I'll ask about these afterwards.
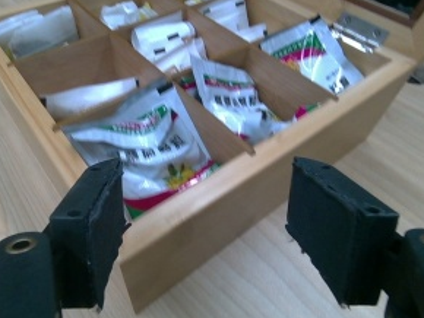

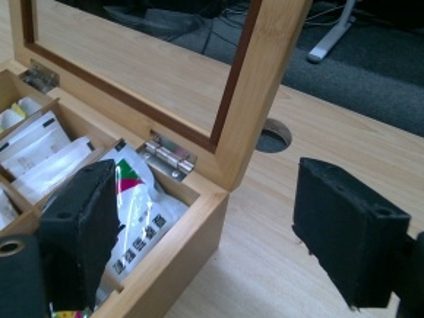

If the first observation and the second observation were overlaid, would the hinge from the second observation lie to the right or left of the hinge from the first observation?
left
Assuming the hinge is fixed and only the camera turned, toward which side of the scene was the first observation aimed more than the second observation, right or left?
left
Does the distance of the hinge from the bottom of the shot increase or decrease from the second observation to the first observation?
increase
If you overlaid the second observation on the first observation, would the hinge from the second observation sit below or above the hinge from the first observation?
below
